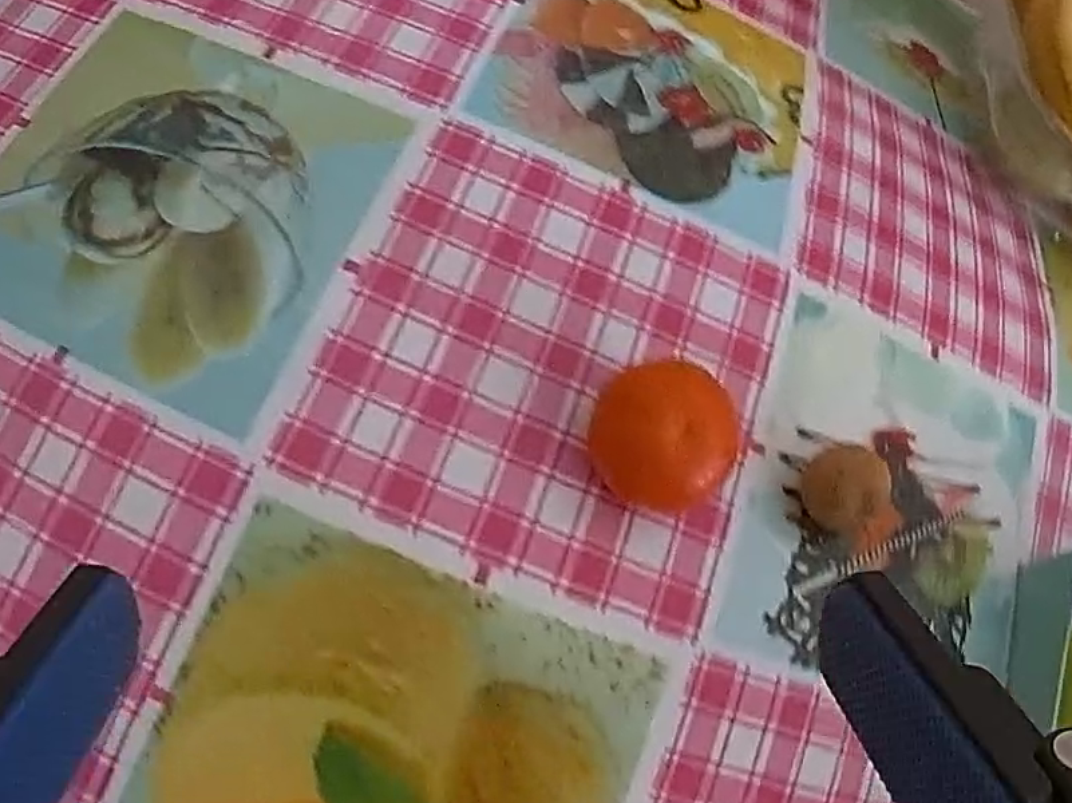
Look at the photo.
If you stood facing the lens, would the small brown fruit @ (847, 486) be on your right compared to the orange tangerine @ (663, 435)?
No
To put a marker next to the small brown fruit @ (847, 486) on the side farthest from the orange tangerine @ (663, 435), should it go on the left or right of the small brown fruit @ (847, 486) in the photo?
Right
